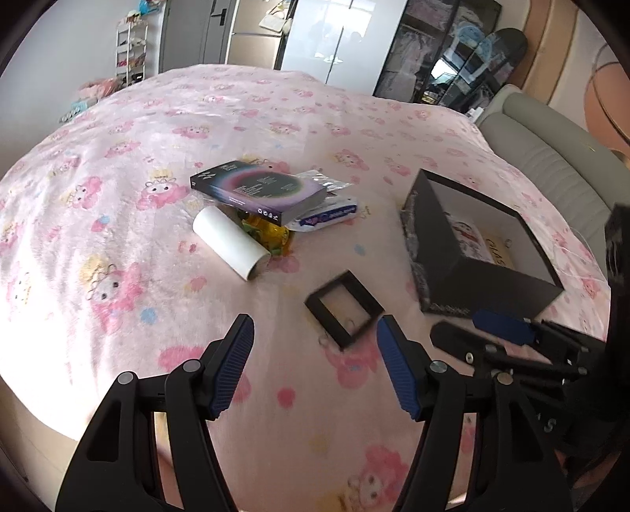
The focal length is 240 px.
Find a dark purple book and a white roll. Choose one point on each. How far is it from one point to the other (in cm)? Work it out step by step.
Dark purple book: pixel (258, 191), depth: about 29.6 cm
White roll: pixel (230, 243), depth: about 26.1 cm
Gap in the image plane: about 7.2 cm
Depth gap = 29.6 - 26.1 = 3.5 cm
Straight-line distance = sqrt(gap in the image plane^2 + depth gap^2) = sqrt(7.2^2 + 3.5^2) = 8.0 cm
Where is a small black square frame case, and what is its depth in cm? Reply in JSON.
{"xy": [343, 308], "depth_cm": 27.3}
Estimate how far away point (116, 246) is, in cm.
22.4
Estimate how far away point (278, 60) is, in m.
1.480
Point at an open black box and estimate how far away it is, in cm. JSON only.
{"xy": [478, 252], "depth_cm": 37.5}
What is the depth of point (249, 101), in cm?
66.4
